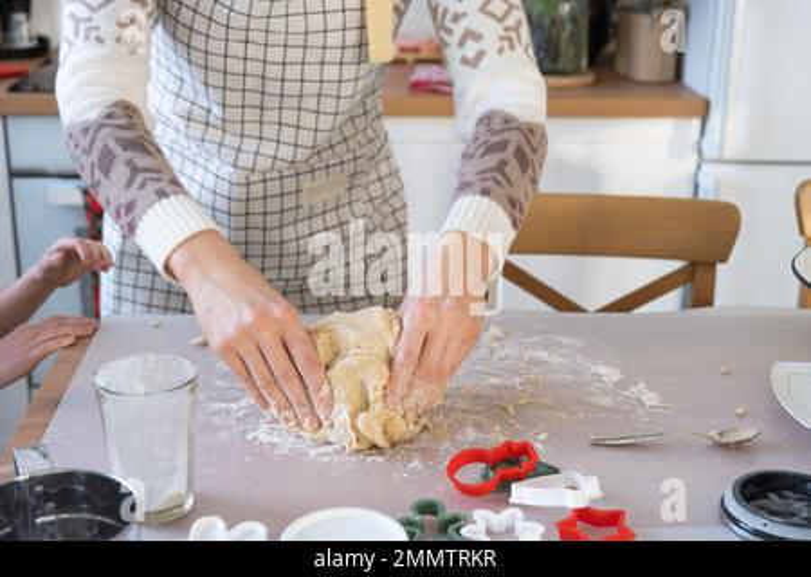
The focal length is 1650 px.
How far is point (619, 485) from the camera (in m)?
1.502
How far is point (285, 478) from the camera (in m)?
1.512
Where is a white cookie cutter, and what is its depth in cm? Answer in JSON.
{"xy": [557, 491], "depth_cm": 146.6}
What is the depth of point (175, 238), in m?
1.568
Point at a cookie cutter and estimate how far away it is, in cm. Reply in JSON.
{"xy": [496, 460], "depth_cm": 152.5}
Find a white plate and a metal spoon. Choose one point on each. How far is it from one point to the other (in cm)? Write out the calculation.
White plate: at (345, 527), depth ≈ 135.9 cm
Metal spoon: at (710, 435), depth ≈ 158.3 cm
Offset in the image plane ≈ 34.8 cm
Depth offset = 158.3 - 135.9 = 22.4 cm
Distance = sqrt(offset in the image plane^2 + depth offset^2) = sqrt(34.8^2 + 22.4^2) = 41.4 cm
